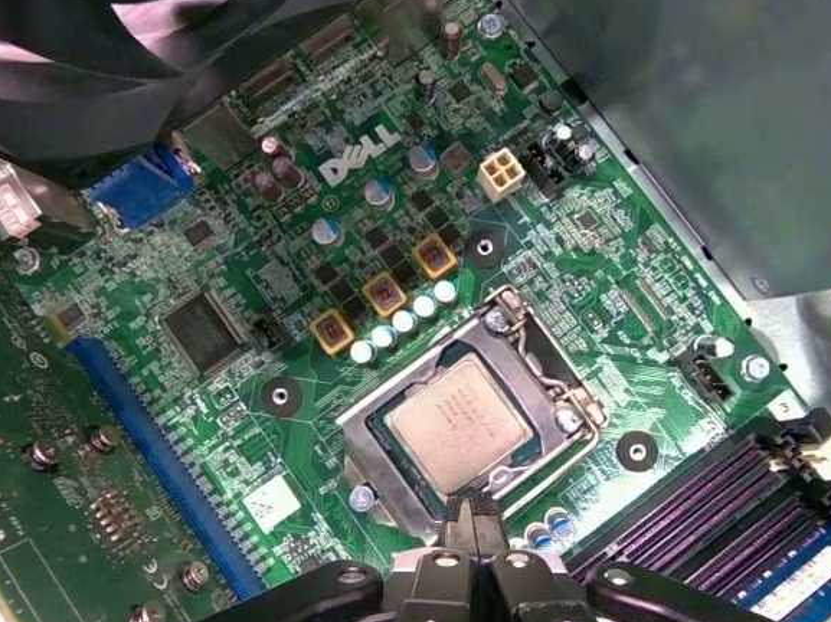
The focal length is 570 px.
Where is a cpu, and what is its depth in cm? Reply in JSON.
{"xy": [460, 428], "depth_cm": 16.4}
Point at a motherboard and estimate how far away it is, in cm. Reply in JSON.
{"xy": [264, 379], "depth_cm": 17.0}
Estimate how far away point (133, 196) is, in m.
0.16
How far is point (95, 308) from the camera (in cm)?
17.2
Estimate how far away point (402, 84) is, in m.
0.18
